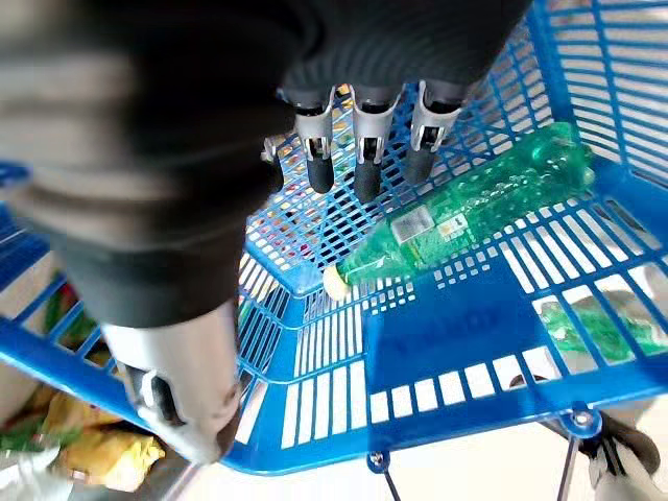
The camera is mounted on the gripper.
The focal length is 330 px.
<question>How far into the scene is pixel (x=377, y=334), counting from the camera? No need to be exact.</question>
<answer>29 cm</answer>
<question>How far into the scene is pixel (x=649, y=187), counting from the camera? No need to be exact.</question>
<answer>23 cm</answer>
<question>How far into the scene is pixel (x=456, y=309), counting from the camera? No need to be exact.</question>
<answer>26 cm</answer>
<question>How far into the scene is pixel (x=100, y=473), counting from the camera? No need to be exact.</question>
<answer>81 cm</answer>
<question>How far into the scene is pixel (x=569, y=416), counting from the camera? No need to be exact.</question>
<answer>16 cm</answer>
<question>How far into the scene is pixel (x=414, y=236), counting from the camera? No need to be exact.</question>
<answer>29 cm</answer>
